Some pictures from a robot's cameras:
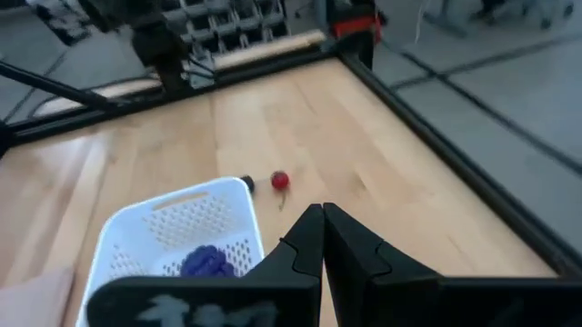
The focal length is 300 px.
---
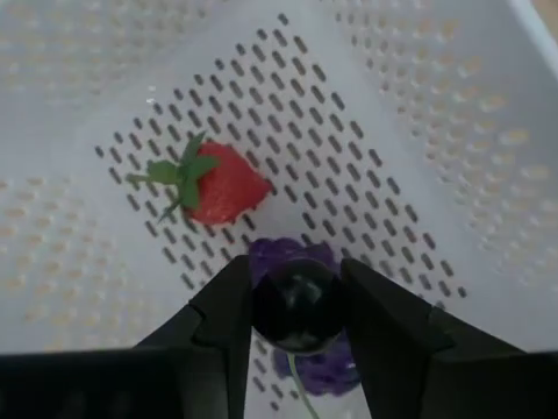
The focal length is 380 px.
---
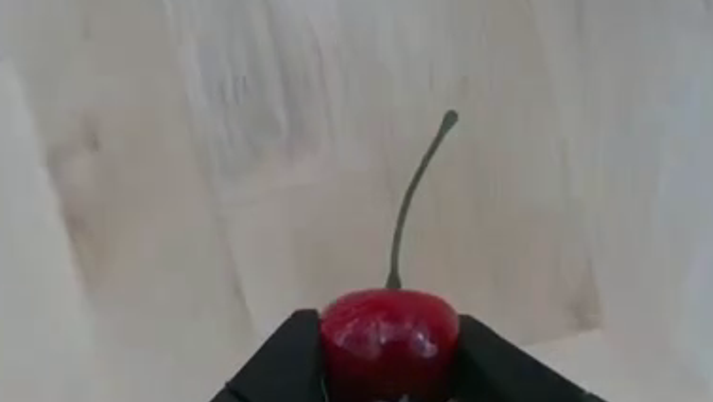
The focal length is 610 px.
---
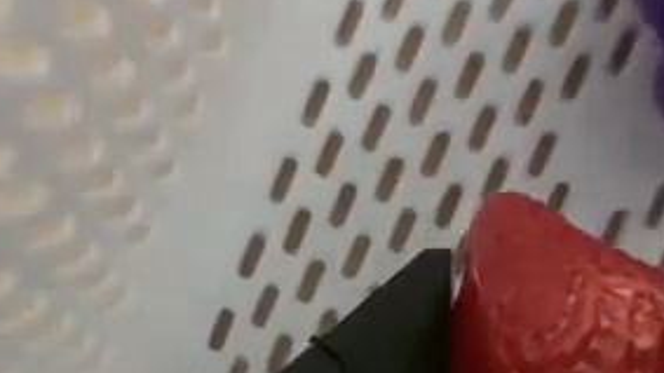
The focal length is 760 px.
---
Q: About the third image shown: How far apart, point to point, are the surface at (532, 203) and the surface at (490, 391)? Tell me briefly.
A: Just about 0.09 meters.
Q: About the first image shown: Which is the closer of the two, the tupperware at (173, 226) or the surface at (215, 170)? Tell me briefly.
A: Should be the tupperware at (173, 226).
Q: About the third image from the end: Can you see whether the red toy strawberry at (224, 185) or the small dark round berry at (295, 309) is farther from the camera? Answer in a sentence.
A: My answer is the red toy strawberry.
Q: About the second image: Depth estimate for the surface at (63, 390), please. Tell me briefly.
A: 0.03 meters.
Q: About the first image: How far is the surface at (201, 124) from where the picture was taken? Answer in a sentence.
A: The surface at (201, 124) sits about 0.56 meters away.
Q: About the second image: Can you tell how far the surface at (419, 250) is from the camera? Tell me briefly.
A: 0.16 meters from the camera.
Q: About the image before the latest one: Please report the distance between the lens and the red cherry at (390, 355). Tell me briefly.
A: Close to 0.09 meters.
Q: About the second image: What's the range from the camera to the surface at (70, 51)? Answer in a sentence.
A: Its depth is about 0.12 meters.
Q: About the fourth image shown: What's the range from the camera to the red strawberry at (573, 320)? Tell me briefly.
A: Looks like 0.08 meters.
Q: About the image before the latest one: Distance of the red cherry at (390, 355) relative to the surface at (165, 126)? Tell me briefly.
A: Approximately 0.11 meters.
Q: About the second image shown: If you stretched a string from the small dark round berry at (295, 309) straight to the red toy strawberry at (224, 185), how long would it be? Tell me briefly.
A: About 0.06 meters.
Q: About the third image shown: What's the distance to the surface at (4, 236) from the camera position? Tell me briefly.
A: Approximately 0.18 meters.
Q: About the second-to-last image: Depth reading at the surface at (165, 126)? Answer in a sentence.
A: It's 0.17 meters away.
